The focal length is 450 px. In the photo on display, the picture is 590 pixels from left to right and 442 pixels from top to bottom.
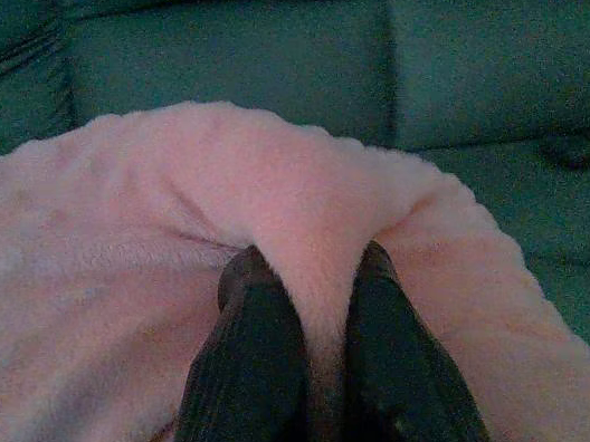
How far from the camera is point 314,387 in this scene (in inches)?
2.56

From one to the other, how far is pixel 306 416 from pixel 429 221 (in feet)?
0.240

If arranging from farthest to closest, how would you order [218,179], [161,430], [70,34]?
[70,34] → [218,179] → [161,430]

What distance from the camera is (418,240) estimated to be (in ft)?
0.372

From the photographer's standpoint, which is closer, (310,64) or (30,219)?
(30,219)

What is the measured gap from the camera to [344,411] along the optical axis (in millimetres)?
64

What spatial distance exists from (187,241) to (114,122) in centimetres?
5.9

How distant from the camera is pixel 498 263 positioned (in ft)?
0.373

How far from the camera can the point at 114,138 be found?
0.433 ft

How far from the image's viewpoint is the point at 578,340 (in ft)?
0.298

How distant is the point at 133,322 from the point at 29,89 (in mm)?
625

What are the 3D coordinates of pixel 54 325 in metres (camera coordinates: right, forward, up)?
(-0.050, 0.091, -0.022)

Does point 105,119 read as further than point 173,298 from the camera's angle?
Yes

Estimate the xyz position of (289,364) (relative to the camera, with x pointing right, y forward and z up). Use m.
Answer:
(-0.001, 0.060, -0.019)

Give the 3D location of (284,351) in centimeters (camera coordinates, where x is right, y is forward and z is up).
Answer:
(-0.1, 6.1, -1.8)

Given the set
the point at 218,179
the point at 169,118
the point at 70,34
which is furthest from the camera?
the point at 70,34

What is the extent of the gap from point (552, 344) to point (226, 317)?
0.063 meters

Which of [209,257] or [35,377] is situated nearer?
[35,377]

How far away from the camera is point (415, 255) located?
110mm

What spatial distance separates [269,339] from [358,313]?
1.3cm

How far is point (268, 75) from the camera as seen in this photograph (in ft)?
2.087

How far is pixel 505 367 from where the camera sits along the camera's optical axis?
83 mm

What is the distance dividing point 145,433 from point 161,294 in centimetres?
3.3
